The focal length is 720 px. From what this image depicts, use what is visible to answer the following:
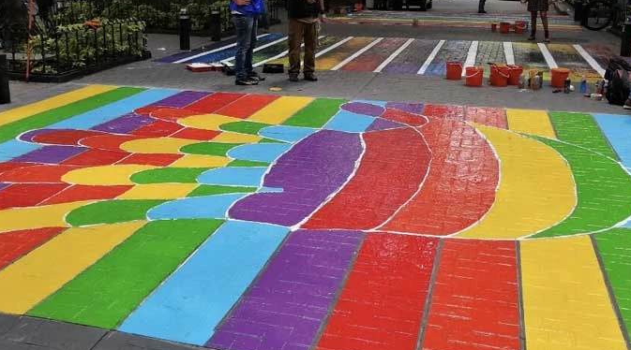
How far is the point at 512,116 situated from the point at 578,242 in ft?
13.8

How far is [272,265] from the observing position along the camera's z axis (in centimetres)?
475

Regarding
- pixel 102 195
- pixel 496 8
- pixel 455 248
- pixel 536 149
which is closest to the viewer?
pixel 455 248

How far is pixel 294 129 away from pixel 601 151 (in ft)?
11.1

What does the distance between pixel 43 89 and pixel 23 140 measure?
10.7 feet

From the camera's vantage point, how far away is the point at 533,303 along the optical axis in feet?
14.1

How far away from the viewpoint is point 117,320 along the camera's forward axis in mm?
3978

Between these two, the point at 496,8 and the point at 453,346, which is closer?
the point at 453,346

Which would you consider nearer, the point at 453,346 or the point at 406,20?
the point at 453,346

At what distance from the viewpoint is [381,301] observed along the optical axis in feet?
14.0

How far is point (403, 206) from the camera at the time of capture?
19.3 ft

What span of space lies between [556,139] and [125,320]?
5710 mm

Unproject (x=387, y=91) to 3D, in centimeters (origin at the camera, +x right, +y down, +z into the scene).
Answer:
(109, -126, 1079)

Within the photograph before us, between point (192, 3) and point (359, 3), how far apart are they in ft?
35.6

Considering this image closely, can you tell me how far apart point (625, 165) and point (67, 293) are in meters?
5.44

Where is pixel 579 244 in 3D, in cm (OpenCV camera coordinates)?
(189, 50, 517)

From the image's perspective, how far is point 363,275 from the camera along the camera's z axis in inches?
181

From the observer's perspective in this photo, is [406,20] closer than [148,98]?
No

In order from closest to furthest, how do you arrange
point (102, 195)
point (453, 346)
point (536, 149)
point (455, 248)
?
point (453, 346), point (455, 248), point (102, 195), point (536, 149)

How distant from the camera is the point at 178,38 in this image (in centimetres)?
1742

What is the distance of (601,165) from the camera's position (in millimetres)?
7129

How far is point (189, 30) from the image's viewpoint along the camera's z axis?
16.8 m

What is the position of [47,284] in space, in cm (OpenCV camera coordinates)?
(-167, 68, 443)
